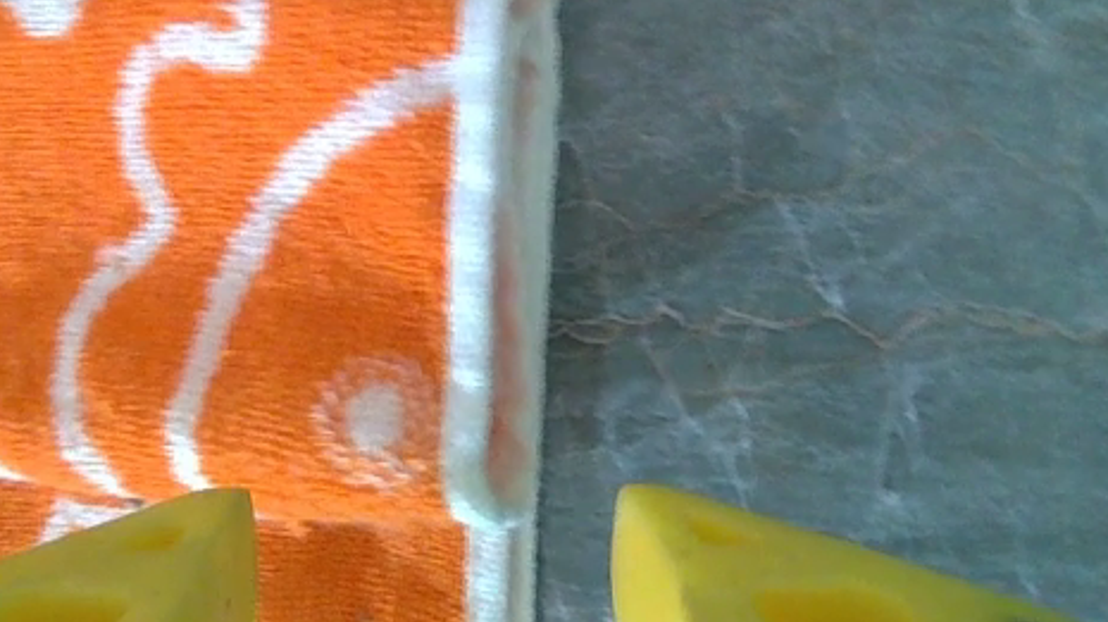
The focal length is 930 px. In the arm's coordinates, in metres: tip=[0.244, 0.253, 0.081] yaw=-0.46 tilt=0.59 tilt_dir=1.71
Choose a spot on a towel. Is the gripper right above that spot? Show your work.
Towel: at (53, 237)
Going straight down, the gripper lands at: (553, 419)
Error right in the picture ≈ -0.089 m
Error up in the picture ≈ 0.026 m
Picture right, in the arm's axes = (cos(yaw), sin(yaw)) = (cos(-0.46), sin(-0.46)) = (0.896, -0.444)
Picture up, in the arm's axes = (-sin(yaw), cos(yaw)) = (0.444, 0.896)
Move = error right * picture right + error up * picture up = -0.089 * (0.896, -0.444) + 0.026 * (0.444, 0.896) = (-0.068, 0.063) m
Target = tip + move = (0.244, 0.253) + (-0.068, 0.063) = (0.176, 0.316) m
Distance to move = sqrt((-0.068)^2 + 0.063^2) = 0.093 m
Lined up (within 0.02 m)? 0.093 >= 0.02, so no
